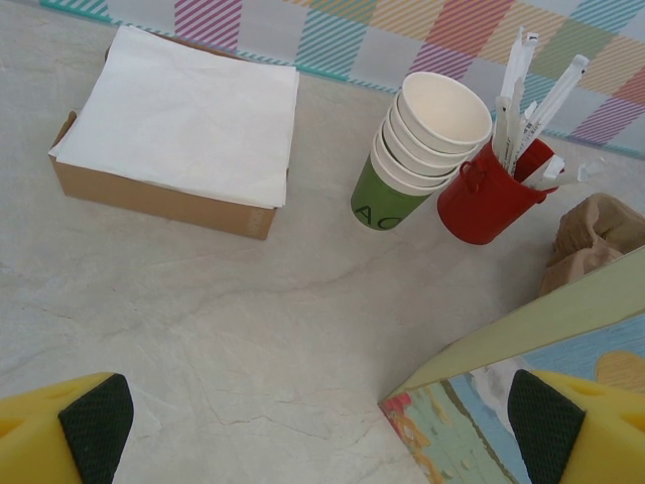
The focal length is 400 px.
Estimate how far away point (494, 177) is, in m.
0.425
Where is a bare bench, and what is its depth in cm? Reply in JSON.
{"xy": [252, 323], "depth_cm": 37.9}
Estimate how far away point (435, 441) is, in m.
0.312
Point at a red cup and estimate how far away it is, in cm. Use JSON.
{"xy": [488, 196], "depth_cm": 44.3}
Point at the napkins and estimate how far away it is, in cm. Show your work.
Position in the image: (191, 111)
Edge pixels: (91, 93), (292, 142)
Apparent span = √((292 − 91)² + (142 − 93)²) = 207 px
Actual span ≈ 20.2 cm
Distance from the camera = focal length × actual span / apparent span = 400 × 20.2 / 207 = 39.0 cm
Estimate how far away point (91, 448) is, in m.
0.078
